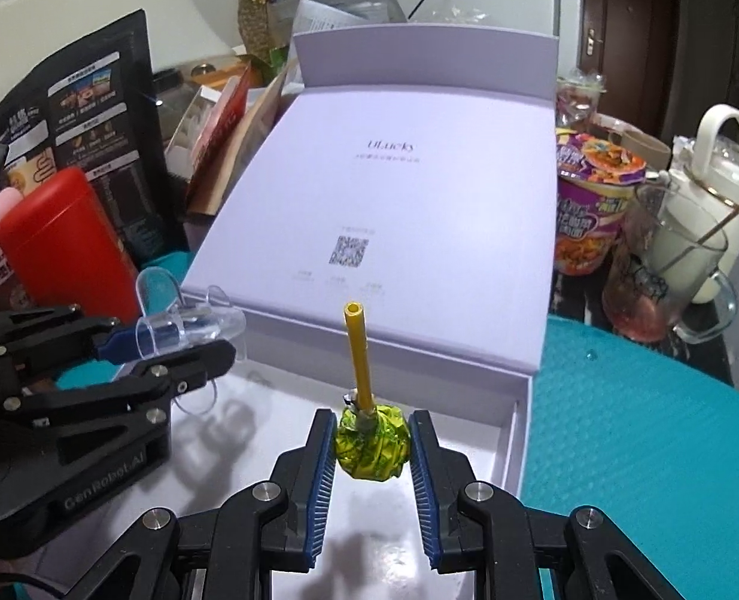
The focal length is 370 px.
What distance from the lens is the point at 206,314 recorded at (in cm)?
16.6

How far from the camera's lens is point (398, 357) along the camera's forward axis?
186 mm

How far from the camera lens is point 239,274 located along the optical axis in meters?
0.218

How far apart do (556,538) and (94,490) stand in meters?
0.120

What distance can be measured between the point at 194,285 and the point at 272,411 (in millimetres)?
97

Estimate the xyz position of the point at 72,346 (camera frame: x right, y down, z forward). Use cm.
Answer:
(-13.4, 1.8, 12.5)

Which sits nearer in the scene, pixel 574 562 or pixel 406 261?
pixel 574 562

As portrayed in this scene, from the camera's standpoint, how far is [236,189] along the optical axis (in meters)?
0.255

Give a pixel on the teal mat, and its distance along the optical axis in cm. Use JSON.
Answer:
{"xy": [649, 454], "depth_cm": 16.4}

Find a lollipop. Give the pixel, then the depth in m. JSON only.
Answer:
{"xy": [371, 442], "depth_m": 0.102}

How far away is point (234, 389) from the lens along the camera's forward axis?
0.758 feet

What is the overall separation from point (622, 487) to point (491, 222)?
17.4 cm

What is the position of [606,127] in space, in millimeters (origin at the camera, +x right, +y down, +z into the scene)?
(438, -329, 529)

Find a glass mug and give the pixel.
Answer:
(654, 298)

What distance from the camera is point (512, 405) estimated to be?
0.581 feet

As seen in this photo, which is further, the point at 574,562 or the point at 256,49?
the point at 256,49

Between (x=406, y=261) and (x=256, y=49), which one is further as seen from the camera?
(x=256, y=49)

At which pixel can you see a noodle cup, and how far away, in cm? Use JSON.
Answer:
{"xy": [590, 215], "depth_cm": 25.3}

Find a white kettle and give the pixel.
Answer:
(703, 227)

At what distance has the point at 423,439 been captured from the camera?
97 mm

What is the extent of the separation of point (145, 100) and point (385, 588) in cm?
39.4

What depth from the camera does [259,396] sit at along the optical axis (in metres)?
0.226
